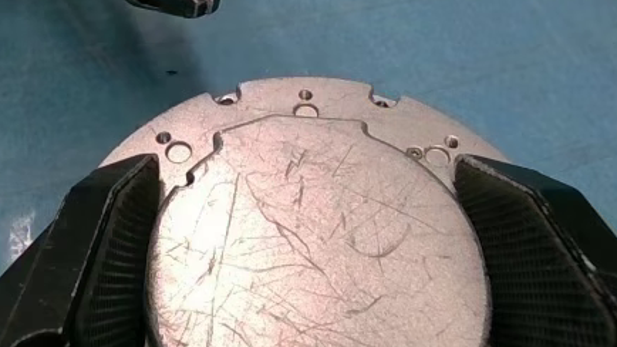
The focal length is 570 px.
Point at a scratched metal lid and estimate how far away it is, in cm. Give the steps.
Location: (316, 300)
Edge pixels: (147, 291), (481, 257)
Size in pixels = √((481 - 147)² + (291 - 257)²) = 336 px
Physical size ≈ 5.0 cm
Distance from the camera = focal length · physical size / size in pixels = 570 · 5.0 / 336 = 8.5 cm
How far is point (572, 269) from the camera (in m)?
0.069
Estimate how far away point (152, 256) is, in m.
0.087
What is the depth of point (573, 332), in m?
0.067
